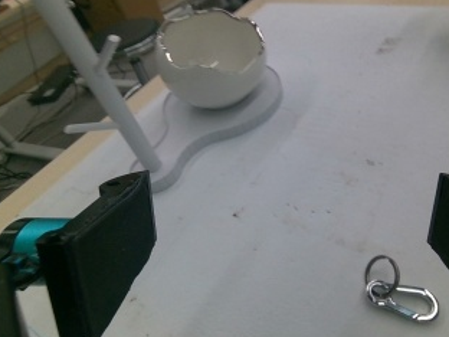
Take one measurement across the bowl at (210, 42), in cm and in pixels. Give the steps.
Actual span: about 12.4 cm
Opposite edges: (157, 59), (265, 59)
Span in the image = 265 - 157 = 108 px
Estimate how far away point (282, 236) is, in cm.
27.8
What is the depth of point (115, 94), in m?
0.29
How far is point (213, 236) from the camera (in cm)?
29.1
